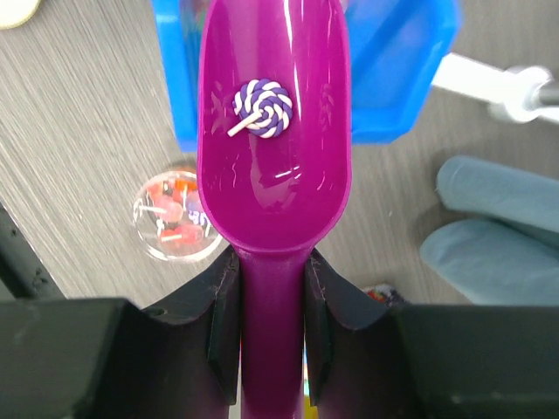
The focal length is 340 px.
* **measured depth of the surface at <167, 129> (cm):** 33.3
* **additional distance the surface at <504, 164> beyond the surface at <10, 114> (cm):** 11.2
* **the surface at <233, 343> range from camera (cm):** 9.7
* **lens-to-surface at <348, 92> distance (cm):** 12.2
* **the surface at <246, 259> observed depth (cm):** 11.8
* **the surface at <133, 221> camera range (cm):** 35.3
